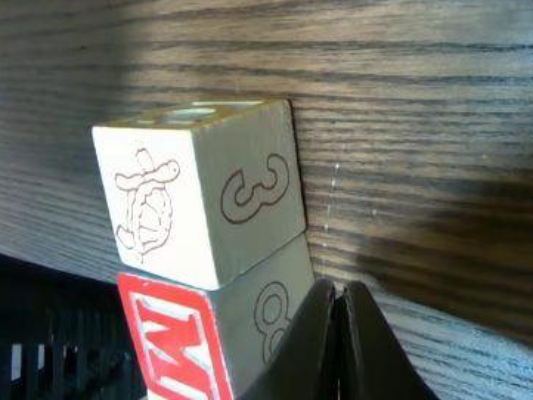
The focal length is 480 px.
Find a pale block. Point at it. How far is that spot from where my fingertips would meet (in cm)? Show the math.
Where the fingertips would meet: pixel (335, 308), depth ≈ 9.5 cm
Pale block: pixel (198, 164), depth ≈ 8.2 cm
Ahead = object depth − fingertip depth = 8.2 − 9.5 = -1.3 cm
Right of the fingertips ≈ -2.3 cm
Down from the fingertips ≈ -2.9 cm
Distance = √(ahead² + right² + down²) = √((-1.3)² + (-2.3)² + (-2.9)²) = 3.9 cm
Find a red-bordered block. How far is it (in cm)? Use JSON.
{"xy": [169, 312], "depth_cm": 9.4}
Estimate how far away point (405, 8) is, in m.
0.09
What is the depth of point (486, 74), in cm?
8.0
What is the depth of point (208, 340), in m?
0.09
